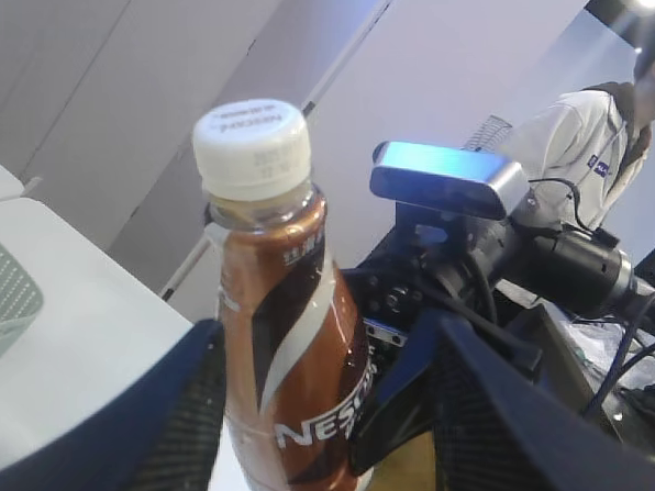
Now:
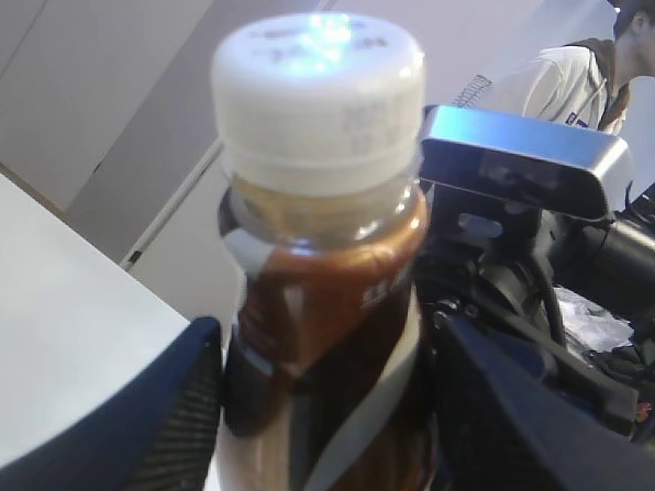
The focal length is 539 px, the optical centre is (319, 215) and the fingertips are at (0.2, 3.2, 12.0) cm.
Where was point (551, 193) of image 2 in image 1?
[465, 203]
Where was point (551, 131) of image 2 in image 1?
[461, 156]
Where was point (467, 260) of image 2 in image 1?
[412, 257]
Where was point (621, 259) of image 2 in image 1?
[570, 263]
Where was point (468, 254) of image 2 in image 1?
[414, 253]
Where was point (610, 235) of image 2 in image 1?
[559, 243]
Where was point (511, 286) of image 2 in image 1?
[451, 277]
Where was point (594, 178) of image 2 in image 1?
[490, 189]
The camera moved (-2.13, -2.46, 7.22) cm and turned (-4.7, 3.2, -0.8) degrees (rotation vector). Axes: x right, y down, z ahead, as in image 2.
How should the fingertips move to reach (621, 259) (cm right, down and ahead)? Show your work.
Match in image 1: (570, 263)
Lens distortion: small
With the camera's turn undone = (570, 263) rotated by (4.7, -3.2, 0.8) degrees = (533, 221)
Shift in x = 533 - 621 = -88 px
Pixels from centre = 533 - 319 = 214 px
Depth = (focal length * move right - pixels from centre * move ahead) / shift = (539 * (-2.13) - 214 * 7.22) / (-88) = (-1148.07 - 1545.08) / (-88) = -2693.15 / (-88) = 30.6 cm
Right of the camera ~ 16.9 cm
Down from the camera ~ 2.5 cm
Offset = (right, down, depth) - fingertips = (16.9, 2.5, 30.6) - (0.2, 3.2, 12.0) = (16.7, -0.7, 18.6) cm
Is that point where the fingertips would close? no
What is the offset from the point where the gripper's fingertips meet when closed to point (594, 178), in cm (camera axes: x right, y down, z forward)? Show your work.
Match in image 1: (490, 189)
Lens distortion: small
With the camera's turn undone = (490, 189) rotated by (4.7, -3.2, 0.8) degrees = (459, 147)
Shift in x = 459 - 594 = -135 px
Pixels from centre = 459 - 319 = 140 px
Depth = (focal length * move right - pixels from centre * move ahead) / shift = (539 * (-2.13) - 140 * 7.22) / (-135) = (-1148.07 - 1010.8) / (-135) = -2158.87 / (-135) = 16.0 cm
Right of the camera = (x - centre x) * depth / focal length = (594 - 319) * 16.0 / 539 = 8.2 cm
Down from the camera = (y - centre y) * depth / focal length = (178 - 215) * 16.0 / 539 = -1.1 cm
Offset = (right, down, depth) - fingertips = (8.2, -1.1, 16.0) - (0.2, 3.2, 12.0) = (8.0, -4.3, 4.0) cm
Is that point where the fingertips would close? no
